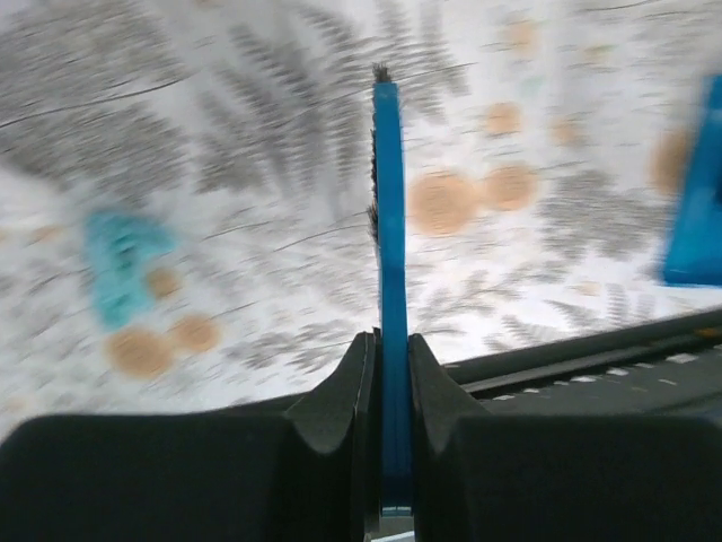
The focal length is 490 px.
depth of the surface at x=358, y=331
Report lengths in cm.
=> 32.0 cm
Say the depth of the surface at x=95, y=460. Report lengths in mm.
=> 34 mm
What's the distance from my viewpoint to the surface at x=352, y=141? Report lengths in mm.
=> 270 mm
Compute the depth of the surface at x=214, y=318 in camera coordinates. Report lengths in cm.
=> 31.5 cm
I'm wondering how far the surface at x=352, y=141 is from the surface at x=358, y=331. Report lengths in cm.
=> 12.2 cm
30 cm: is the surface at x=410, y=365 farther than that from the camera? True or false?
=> False
